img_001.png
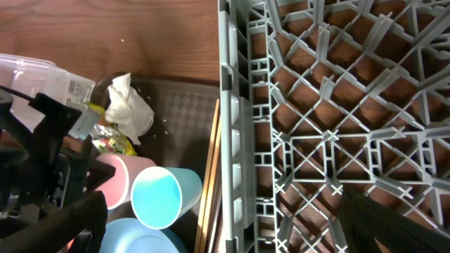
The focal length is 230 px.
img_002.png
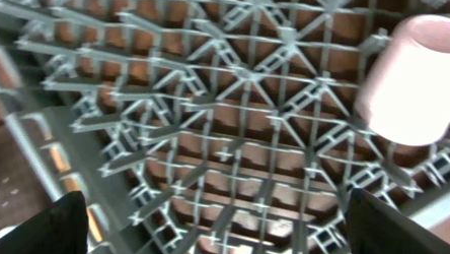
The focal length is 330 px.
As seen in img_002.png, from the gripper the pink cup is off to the right.
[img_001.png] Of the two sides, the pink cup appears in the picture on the left.
